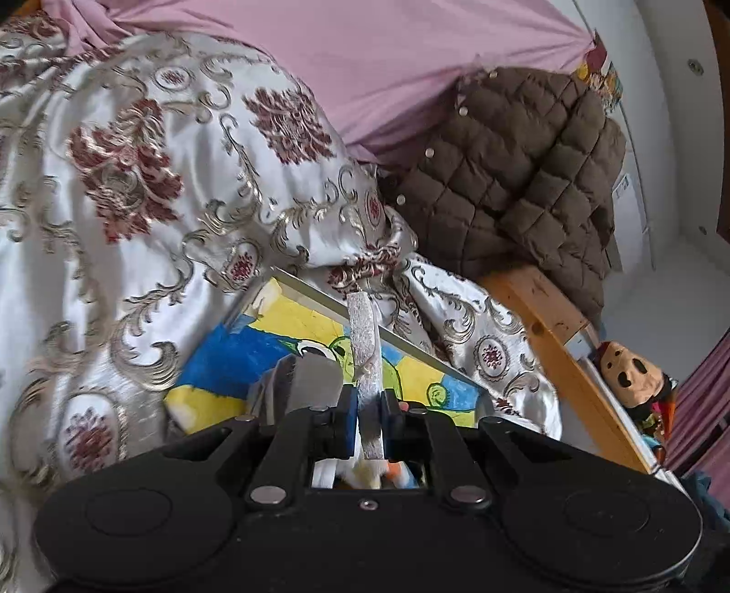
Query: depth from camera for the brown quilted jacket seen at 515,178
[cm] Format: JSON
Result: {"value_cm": 66.6}
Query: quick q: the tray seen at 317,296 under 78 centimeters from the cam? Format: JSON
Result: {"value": true}
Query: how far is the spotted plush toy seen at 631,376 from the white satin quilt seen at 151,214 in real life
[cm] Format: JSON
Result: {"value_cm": 85.6}
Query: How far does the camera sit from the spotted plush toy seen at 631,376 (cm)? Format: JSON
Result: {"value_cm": 55.2}
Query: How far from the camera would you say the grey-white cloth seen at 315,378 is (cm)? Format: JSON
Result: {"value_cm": 22.9}
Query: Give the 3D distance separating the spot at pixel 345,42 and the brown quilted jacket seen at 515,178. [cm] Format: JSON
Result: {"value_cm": 54.7}
